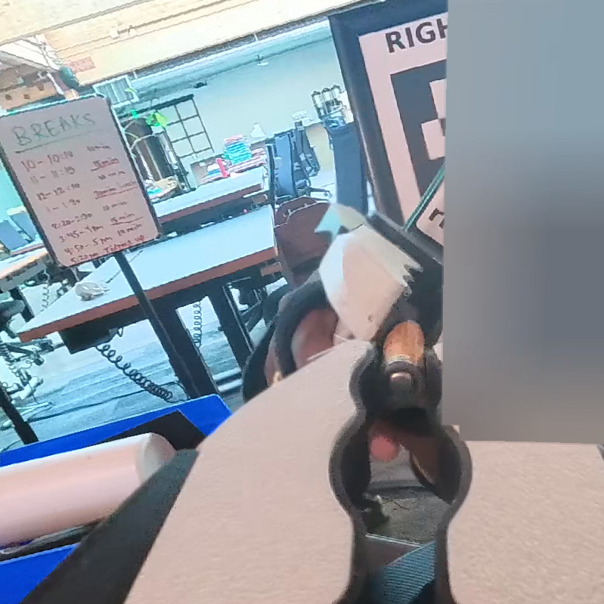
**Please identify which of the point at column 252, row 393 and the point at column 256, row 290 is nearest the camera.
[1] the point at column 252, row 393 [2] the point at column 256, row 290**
[1]

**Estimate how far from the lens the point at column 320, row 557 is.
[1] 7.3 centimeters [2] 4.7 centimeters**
[1]

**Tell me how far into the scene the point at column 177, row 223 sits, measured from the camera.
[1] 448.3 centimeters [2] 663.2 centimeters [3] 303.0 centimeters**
[3]

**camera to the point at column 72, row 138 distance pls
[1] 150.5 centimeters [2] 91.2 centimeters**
[1]

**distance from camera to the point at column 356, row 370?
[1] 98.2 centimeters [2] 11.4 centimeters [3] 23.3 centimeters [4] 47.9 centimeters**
[2]

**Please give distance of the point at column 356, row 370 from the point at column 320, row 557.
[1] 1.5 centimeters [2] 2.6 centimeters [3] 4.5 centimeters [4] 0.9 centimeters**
[3]

